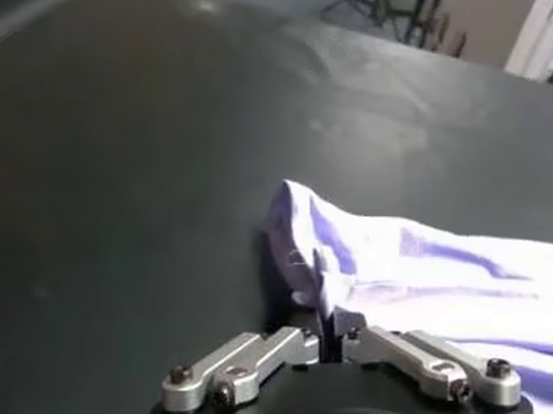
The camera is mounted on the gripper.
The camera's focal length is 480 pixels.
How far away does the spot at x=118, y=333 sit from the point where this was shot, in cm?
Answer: About 20.8 cm from the camera.
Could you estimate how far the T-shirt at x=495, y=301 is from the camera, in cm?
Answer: Roughly 24.6 cm from the viewpoint.
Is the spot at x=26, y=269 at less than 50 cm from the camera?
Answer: Yes
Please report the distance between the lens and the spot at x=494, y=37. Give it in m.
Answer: About 1.324 m from the camera.
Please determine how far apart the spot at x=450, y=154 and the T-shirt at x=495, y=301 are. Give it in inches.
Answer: Around 6.7 in, point to point.
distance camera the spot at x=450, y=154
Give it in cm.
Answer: Around 38.5 cm.
